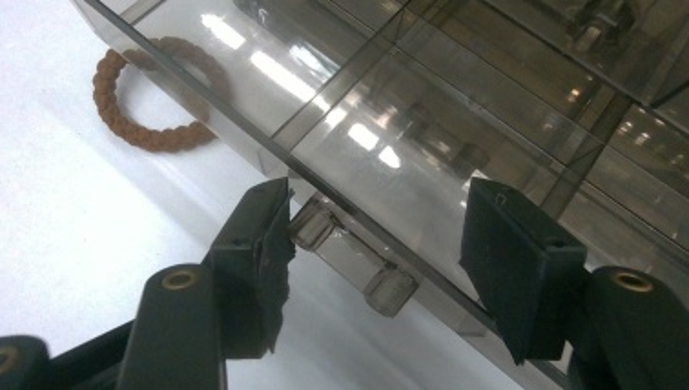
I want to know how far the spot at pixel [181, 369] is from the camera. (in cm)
Seen from the camera, the spot at pixel [181, 369] lies at a depth of 5.0 cm.
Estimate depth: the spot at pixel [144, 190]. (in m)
The spot at pixel [144, 190] lies at roughly 0.148 m from the camera.
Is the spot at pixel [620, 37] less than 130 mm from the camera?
Yes.
